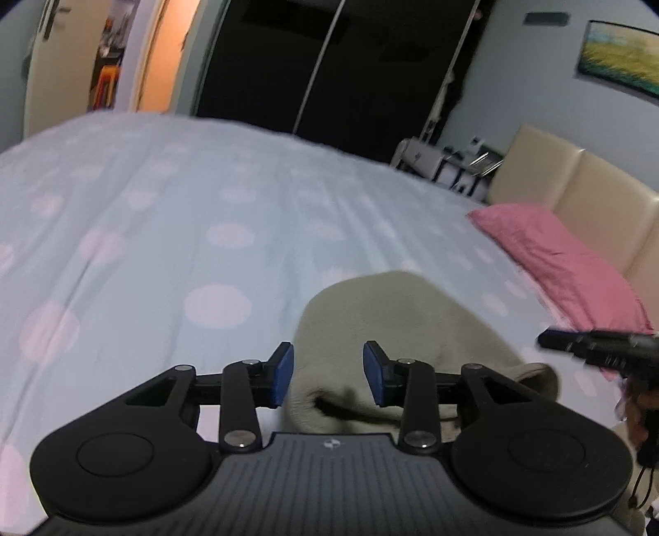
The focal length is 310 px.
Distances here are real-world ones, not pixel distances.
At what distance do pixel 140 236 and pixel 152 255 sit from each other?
48 millimetres

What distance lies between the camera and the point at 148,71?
2498mm

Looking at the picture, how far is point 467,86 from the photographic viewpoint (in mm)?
1977

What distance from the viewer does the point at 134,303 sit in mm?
262

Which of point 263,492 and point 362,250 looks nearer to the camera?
point 263,492

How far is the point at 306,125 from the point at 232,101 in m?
0.599

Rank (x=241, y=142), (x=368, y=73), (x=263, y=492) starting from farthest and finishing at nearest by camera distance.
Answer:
1. (x=368, y=73)
2. (x=241, y=142)
3. (x=263, y=492)

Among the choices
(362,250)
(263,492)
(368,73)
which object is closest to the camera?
(263,492)

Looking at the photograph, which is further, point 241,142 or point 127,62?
point 127,62

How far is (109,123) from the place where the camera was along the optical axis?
695mm

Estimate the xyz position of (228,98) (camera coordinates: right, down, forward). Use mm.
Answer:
(-793, -1268, 1904)

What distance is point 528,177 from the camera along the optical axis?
1.295m

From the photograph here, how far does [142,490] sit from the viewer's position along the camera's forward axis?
0.123 ft

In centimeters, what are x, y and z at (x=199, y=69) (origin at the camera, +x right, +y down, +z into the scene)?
(-97.6, -143.2, 168.1)

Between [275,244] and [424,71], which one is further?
[424,71]

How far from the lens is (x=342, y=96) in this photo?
2039mm

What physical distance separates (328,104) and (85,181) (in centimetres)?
202.1

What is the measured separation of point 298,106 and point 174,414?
235.6cm

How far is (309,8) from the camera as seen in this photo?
1588 millimetres

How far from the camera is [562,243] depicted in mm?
793

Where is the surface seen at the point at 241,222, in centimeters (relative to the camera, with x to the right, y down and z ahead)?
(-15.2, -7.5, 47.7)

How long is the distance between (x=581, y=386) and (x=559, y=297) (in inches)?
13.83

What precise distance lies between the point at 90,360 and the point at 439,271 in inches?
23.51
